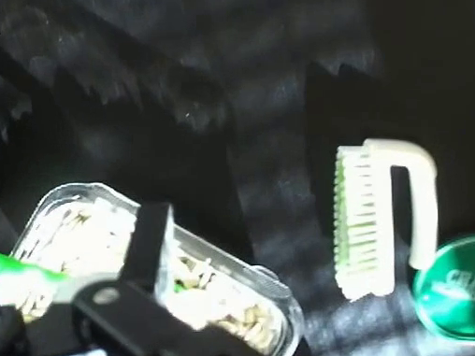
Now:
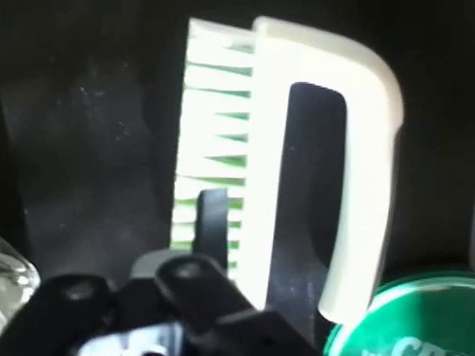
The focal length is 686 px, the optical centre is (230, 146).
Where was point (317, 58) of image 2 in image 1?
[396, 154]
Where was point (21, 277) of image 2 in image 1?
[259, 278]
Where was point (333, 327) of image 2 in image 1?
[417, 271]
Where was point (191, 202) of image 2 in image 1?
[355, 226]
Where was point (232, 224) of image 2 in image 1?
[372, 242]
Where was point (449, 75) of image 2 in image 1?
[450, 147]
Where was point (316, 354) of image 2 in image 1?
on the gripper
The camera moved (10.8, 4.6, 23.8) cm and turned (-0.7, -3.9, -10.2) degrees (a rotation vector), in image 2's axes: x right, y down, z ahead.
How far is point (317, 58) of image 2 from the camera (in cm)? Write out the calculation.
In image 1: (396, 154)
Lens distortion: small
Without the rotation = (396, 154) rotated by (0.7, 3.9, 10.2) degrees = (443, 180)
Parallax in x = 443 - 317 = 126 px
Pixels from centre = 443 - 230 = 213 px
Depth = (focal length × move right - pixels from centre × move ahead) / parallax = (686 × 10.8 - 213 × 23.8) / 126 = (7408.8 - 5069.4) / 126 = 2339.4 / 126 = 18.6 cm
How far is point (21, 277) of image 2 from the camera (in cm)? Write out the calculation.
In image 1: (259, 278)
Lens distortion: small
Without the rotation = (259, 278) rotated by (0.7, 3.9, 10.2) degrees = (282, 277)
Parallax in x = 282 - 21 = 261 px
Pixels from centre = 282 - 230 = 52 px
Depth = (focal length × move right - pixels from centre × move ahead) / parallax = (686 × 10.8 - 52 × 23.8) / 261 = (7408.8 - 1237.6) / 261 = 6171.2 / 261 = 23.6 cm
